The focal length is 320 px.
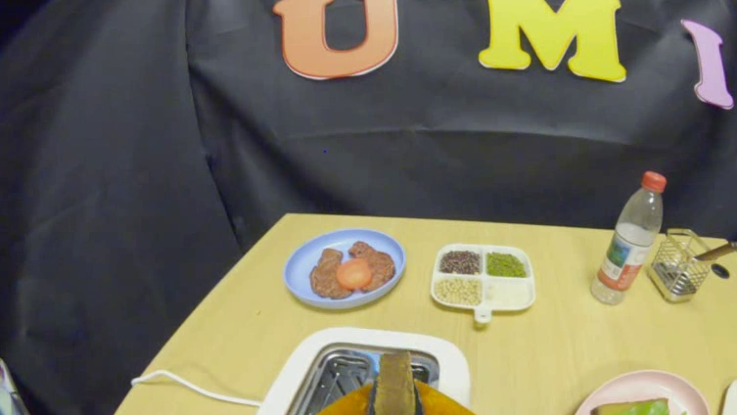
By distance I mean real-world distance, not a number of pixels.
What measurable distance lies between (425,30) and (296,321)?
67.2cm

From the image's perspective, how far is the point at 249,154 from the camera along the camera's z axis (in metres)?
0.732

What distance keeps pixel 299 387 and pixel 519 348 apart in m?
0.283

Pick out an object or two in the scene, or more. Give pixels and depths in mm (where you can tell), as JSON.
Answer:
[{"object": "toaster", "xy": [360, 367], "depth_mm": 178}, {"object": "plate", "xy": [689, 400]}, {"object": "counter", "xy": [556, 348], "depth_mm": 294}, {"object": "bottle", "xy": [629, 241], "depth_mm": 306}, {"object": "bread slice", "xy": [393, 411]}]

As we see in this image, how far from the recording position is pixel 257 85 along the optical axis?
0.651 m

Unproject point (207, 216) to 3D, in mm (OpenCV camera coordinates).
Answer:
(-418, 14, 743)

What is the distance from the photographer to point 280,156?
72.4cm

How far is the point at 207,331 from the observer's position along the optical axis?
0.388m

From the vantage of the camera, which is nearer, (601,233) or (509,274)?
(509,274)

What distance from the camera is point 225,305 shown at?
44.1cm

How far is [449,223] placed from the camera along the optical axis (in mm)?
614

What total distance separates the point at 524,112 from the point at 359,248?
474 millimetres

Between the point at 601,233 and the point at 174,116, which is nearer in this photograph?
the point at 601,233

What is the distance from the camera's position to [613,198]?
1.969 ft

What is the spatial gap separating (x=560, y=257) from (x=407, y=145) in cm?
40.9

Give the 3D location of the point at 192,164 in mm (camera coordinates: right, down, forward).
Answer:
(-437, -134, 685)

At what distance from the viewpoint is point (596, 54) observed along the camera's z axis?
48.0cm

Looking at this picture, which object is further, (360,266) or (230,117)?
(230,117)
